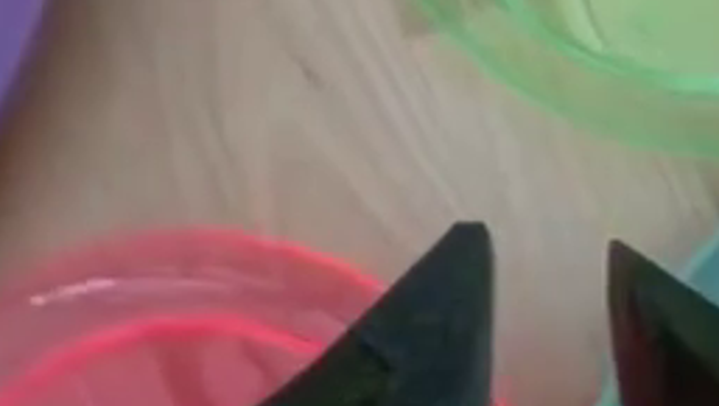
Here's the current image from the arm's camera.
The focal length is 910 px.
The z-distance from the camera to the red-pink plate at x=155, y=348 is 19 cm.
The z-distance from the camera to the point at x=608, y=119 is 19 cm.
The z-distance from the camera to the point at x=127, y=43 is 20 cm.
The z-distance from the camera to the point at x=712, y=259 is 17 cm.
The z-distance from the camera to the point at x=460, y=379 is 7 cm.
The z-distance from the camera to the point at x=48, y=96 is 20 cm.
